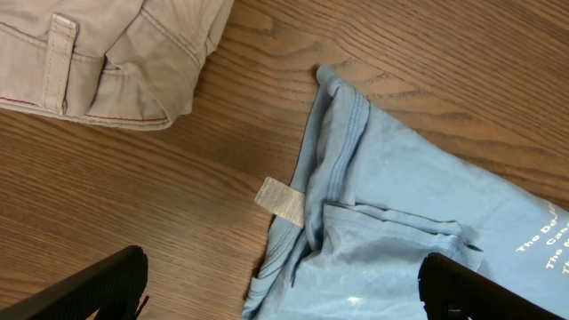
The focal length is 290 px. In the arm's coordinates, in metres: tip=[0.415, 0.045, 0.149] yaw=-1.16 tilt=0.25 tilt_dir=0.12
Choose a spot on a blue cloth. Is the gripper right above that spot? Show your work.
Blue cloth: at (404, 203)
Where the gripper would land: (271, 161)
Error right in the picture ≈ 0.115 m
Error up in the picture ≈ -0.034 m
Picture right, in the arm's axes = (cos(yaw), sin(yaw)) = (cos(-1.16), sin(-1.16)) = (0.399, -0.917)
Picture up, in the arm's axes = (-sin(yaw), cos(yaw)) = (0.917, 0.399)
Move = error right * picture right + error up * picture up = 0.115 * (0.399, -0.917) + (-0.034) * (0.917, 0.399) = (0.015, -0.119) m
Target = tip + move = (0.415, 0.045) + (0.015, -0.119) = (0.430, -0.074) m
Distance to move = sqrt(0.015^2 + (-0.119)^2) = 0.120 m
Lined up (within 0.02 m)? 0.120 >= 0.02, so no
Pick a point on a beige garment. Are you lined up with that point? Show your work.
Beige garment: at (103, 57)
Where the gripper would land: (271, 161)
Error right in the picture ≈ -0.099 m
Error up in the picture ≈ 0.076 m
Picture right, in the arm's axes = (cos(yaw), sin(yaw)) = (cos(-1.16), sin(-1.16)) = (0.399, -0.917)
Picture up, in the arm's axes = (-sin(yaw), cos(yaw)) = (0.917, 0.399)
Move = error right * picture right + error up * picture up = -0.099 * (0.399, -0.917) + 0.076 * (0.917, 0.399) = (0.030, 0.121) m
Target = tip + move = (0.415, 0.045) + (0.030, 0.121) = (0.445, 0.166) m
Distance to move = sqrt(0.030^2 + 0.121^2) = 0.125 m
Lined up (within 0.02 m)? 0.125 >= 0.02, so no
